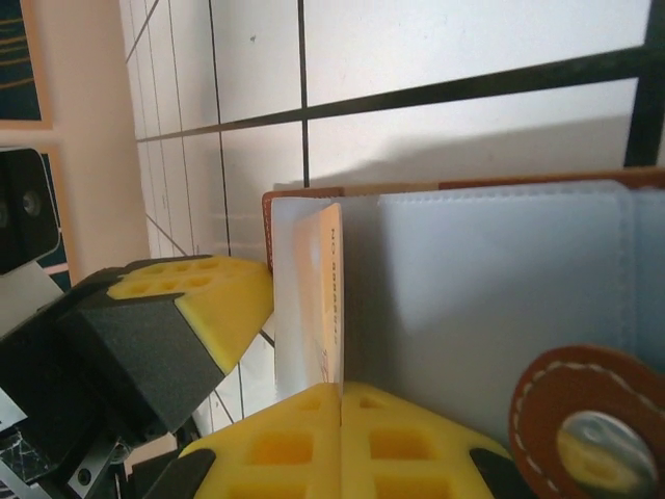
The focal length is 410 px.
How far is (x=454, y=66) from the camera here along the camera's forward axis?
7.9 centimetres

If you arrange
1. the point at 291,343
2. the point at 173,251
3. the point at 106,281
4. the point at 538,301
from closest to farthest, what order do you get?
1. the point at 538,301
2. the point at 291,343
3. the point at 106,281
4. the point at 173,251

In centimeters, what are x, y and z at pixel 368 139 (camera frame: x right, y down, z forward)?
(0.9, -3.0, 10.7)

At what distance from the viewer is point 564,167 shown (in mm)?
64

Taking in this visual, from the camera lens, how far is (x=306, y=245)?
123 mm

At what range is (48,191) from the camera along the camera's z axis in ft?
0.561

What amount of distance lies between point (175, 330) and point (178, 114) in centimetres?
21.5

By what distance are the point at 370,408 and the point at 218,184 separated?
185 mm

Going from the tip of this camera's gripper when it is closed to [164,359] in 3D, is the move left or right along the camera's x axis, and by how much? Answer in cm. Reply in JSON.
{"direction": "left", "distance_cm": 6.3}

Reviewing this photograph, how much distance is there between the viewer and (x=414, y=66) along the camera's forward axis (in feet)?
0.291

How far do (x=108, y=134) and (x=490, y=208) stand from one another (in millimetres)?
635

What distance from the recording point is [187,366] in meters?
0.150

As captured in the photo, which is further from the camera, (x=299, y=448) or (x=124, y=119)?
(x=124, y=119)

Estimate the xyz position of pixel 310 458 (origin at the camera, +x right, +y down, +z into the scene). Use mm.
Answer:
(-4, 33, 65)

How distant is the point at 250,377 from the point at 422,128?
0.189m

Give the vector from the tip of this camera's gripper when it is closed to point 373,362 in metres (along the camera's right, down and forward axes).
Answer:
(0.008, -0.008, 0.006)

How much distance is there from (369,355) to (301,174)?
7.0cm

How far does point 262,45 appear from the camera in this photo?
15.6 cm

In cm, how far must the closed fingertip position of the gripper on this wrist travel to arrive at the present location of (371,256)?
3.5

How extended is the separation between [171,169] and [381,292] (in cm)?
31.7

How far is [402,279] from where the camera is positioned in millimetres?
88

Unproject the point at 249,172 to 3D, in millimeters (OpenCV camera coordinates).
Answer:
(-38, -37, 187)

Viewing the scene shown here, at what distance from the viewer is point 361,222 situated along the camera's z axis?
3.93 inches

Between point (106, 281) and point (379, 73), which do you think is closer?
point (379, 73)

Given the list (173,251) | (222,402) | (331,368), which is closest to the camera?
(331,368)

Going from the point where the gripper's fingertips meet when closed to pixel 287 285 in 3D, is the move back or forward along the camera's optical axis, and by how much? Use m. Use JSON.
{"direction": "forward", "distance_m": 0.049}

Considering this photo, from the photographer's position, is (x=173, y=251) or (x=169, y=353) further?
(x=173, y=251)
